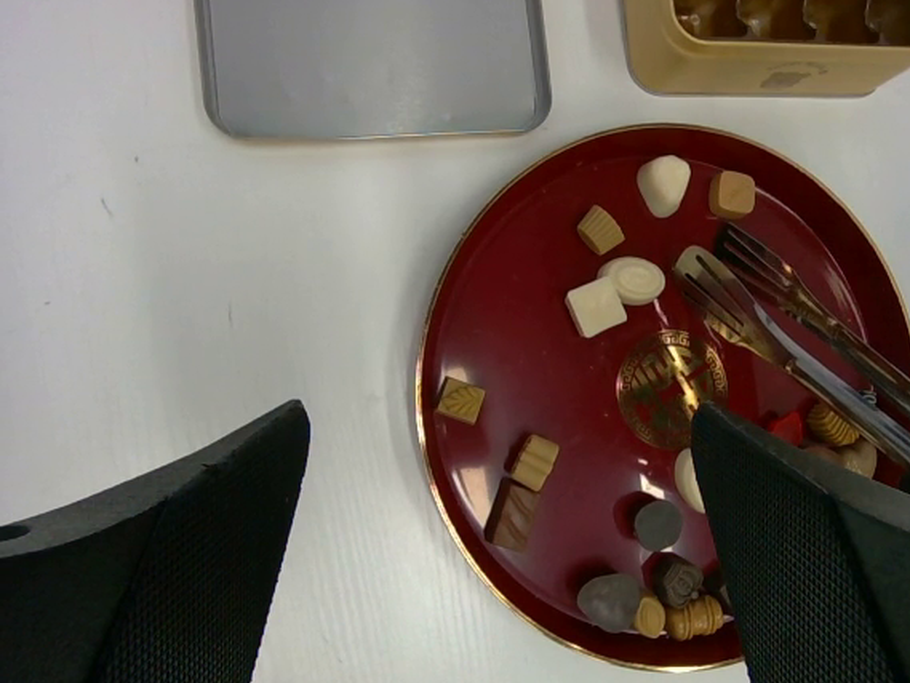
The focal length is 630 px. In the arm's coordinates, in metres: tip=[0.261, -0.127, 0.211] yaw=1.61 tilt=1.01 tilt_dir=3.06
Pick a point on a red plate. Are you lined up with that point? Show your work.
Red plate: pixel (502, 333)
Spot straight below the gripper: (433, 420)
Gap right in the picture ≈ 0.039 m
Gap up in the picture ≈ 0.048 m
Picture right, in the arm's axes = (cos(yaw), sin(yaw)) = (cos(1.61), sin(1.61)) = (-0.039, 0.999)
Picture up, in the arm's axes = (-sin(yaw), cos(yaw)) = (-0.999, -0.039)
Move = gap right × picture right + gap up × picture up = 0.039 × (-0.039, 0.999) + 0.048 × (-0.999, -0.039) = (-0.049, 0.037) m
New position = tip + move = (0.261, -0.127) + (-0.049, 0.037) = (0.212, -0.090) m
Distance to move = √((-0.049)² + 0.037²) = 0.061 m
Lined up (within 0.02 m)? 0.061 ≥ 0.02, so no
